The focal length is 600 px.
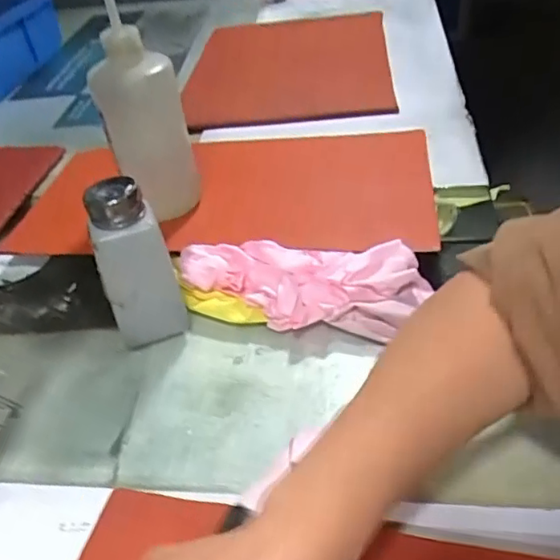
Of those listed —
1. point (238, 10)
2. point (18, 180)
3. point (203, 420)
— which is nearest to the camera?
point (203, 420)

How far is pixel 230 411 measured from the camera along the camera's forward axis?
419mm

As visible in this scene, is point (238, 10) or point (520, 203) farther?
point (238, 10)

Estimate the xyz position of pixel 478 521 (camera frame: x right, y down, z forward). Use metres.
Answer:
(0.110, 0.134, 0.330)

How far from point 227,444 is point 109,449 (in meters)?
0.086

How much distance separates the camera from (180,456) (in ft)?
1.293

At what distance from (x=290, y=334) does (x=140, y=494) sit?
0.165m

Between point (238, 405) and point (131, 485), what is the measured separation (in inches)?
3.48

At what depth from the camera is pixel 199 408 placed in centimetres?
42.6

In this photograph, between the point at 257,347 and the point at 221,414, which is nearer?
the point at 221,414

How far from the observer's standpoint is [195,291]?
50.2cm

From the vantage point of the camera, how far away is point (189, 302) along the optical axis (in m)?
0.506

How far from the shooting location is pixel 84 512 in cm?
36.2

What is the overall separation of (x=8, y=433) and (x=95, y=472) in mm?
86

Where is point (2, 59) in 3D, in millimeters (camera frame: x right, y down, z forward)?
(-420, -334, 905)

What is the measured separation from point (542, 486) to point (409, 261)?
200 millimetres

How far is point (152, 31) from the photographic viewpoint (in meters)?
1.219

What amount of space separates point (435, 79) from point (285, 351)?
81.0 centimetres

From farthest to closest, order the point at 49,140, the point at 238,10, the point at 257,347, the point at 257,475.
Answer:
the point at 238,10 > the point at 49,140 > the point at 257,347 > the point at 257,475

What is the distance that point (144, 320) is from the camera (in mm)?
469

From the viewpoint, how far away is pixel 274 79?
1127 millimetres

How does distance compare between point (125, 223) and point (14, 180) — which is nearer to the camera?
point (125, 223)

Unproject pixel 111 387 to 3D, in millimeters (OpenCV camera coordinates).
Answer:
(-132, 84, 465)
